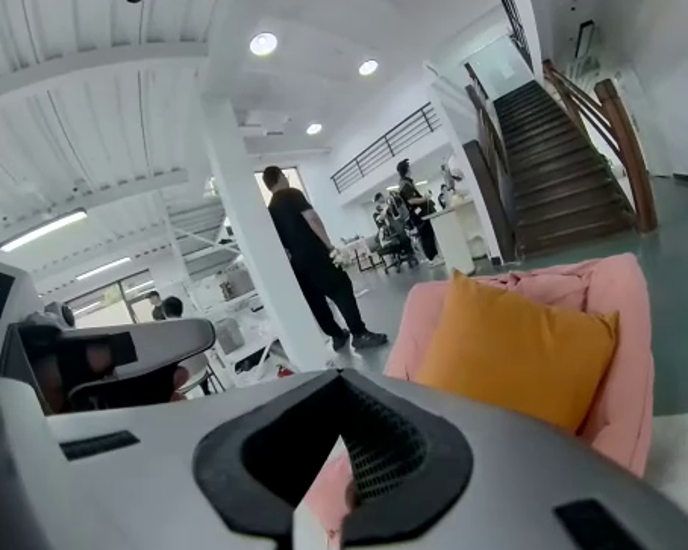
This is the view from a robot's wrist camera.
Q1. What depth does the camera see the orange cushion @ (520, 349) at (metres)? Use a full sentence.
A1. Looking through the camera, the orange cushion @ (520, 349) is about 0.35 metres away.

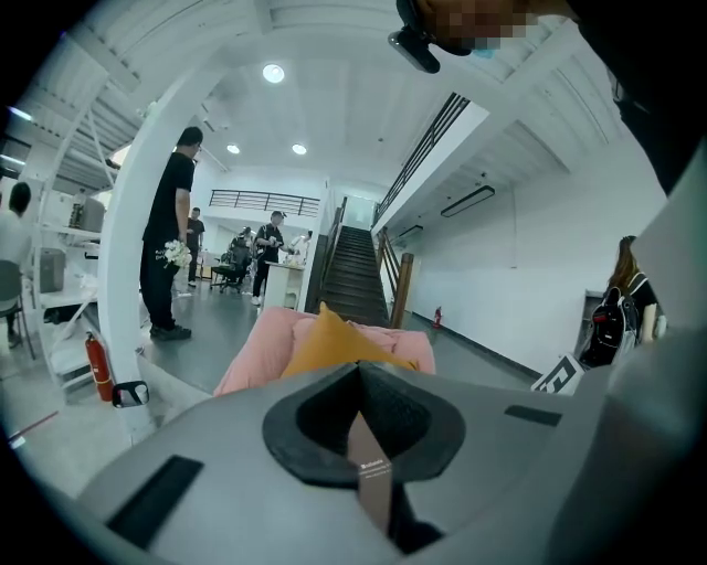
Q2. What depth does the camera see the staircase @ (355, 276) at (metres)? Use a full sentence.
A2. Looking through the camera, the staircase @ (355, 276) is about 3.71 metres away.

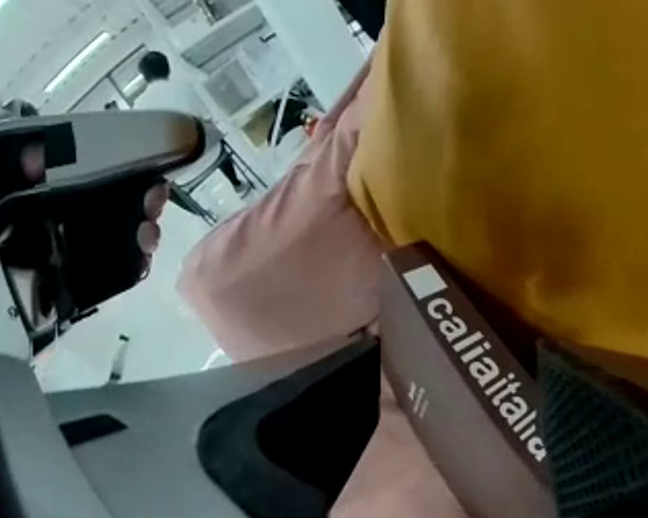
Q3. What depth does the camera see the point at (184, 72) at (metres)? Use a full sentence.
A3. Looking through the camera, the point at (184, 72) is about 1.31 metres away.

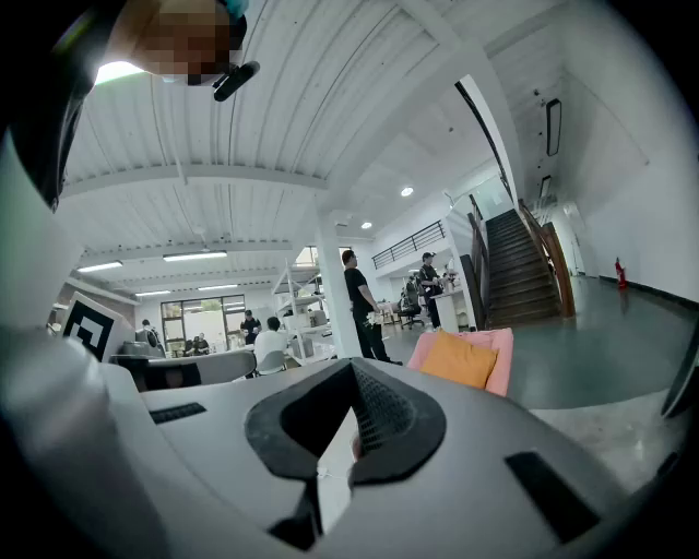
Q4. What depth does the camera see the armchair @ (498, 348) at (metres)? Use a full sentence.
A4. Looking through the camera, the armchair @ (498, 348) is about 0.63 metres away.

